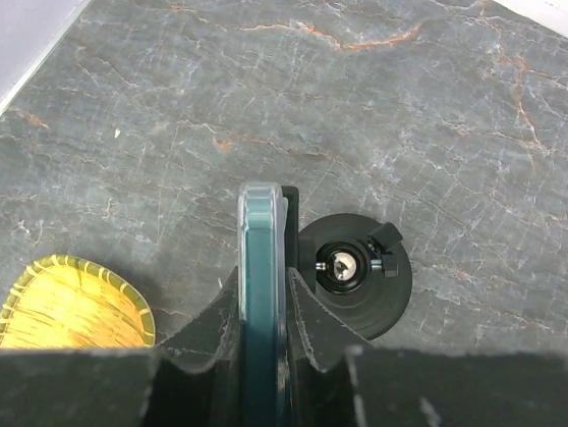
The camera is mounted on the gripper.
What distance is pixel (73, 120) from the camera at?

Depth: 0.448 meters.

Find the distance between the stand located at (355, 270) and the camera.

The stand located at (355, 270) sits about 0.346 meters away.

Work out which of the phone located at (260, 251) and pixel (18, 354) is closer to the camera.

That would be pixel (18, 354).

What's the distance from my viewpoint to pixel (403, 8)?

Close to 0.396 meters.

